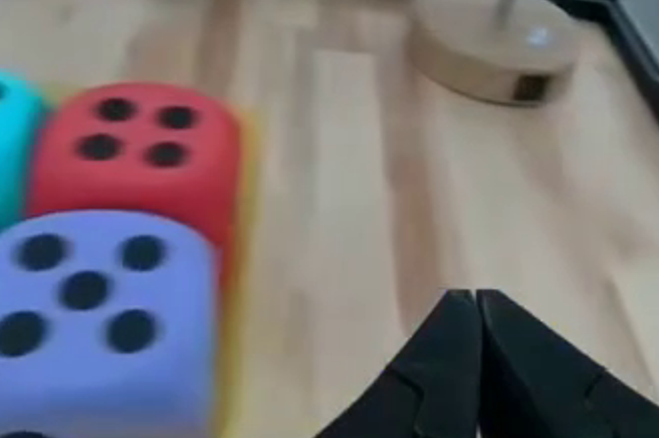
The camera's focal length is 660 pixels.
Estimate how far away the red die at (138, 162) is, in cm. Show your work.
Real size ≈ 8.3 cm
Endpoints: (42, 130), (236, 195)
Apparent size = √((236 - 42)² + (195 - 130)²) = 205 px
Depth = focal length · real size / apparent size = 660 · 8.3 / 205 = 26.7 cm
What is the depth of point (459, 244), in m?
0.383
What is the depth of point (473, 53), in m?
0.477
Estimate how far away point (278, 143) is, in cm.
41.2
